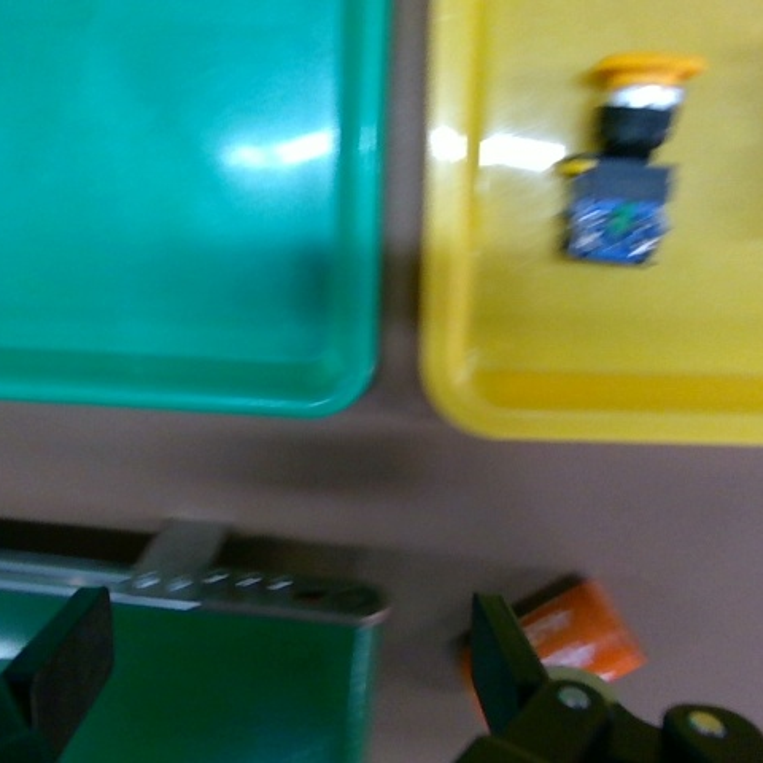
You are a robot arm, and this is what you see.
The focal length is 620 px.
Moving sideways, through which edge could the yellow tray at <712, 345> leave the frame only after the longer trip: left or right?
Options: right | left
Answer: left
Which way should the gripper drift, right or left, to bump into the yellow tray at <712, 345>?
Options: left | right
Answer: right
